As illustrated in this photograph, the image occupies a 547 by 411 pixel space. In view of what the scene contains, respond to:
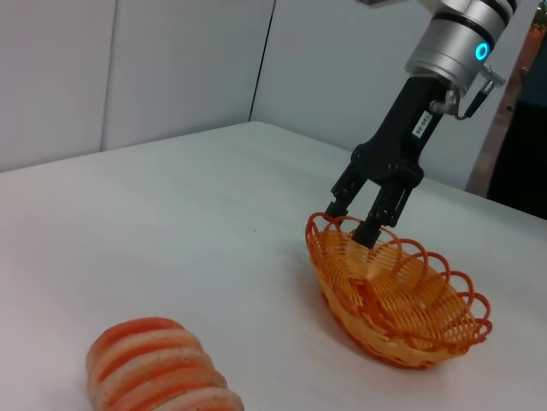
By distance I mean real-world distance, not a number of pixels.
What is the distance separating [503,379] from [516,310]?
0.120 m

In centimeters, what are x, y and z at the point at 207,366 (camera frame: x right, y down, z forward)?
(-2.9, 7.7, 25.3)

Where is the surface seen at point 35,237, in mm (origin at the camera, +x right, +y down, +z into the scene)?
(-172, 22, 390)

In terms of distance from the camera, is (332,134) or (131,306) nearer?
(131,306)

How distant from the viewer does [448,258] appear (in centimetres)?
54.1

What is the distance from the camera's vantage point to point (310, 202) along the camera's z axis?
595 millimetres

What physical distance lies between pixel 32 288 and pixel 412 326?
258 millimetres

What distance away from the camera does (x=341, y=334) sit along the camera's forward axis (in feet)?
1.203

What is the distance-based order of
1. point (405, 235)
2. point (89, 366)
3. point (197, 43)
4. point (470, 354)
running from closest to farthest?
point (89, 366) → point (470, 354) → point (405, 235) → point (197, 43)

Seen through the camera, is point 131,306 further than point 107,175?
No

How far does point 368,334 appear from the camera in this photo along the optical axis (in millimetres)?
338

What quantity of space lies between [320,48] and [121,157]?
1.279 ft

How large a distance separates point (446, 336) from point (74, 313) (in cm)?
24.5

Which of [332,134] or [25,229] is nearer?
[25,229]

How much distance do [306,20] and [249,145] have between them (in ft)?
0.744

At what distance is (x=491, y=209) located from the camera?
74.0 cm

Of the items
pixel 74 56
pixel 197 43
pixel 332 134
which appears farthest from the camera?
pixel 332 134

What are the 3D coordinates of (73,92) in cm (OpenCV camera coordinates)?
(-18.9, -11.3, 51.1)

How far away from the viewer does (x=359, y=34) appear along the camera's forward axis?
0.791 m

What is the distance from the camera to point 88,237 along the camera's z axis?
40.7 cm

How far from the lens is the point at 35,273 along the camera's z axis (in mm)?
349

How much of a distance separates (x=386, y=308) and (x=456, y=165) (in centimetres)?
48.2

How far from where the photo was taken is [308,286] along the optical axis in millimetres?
418
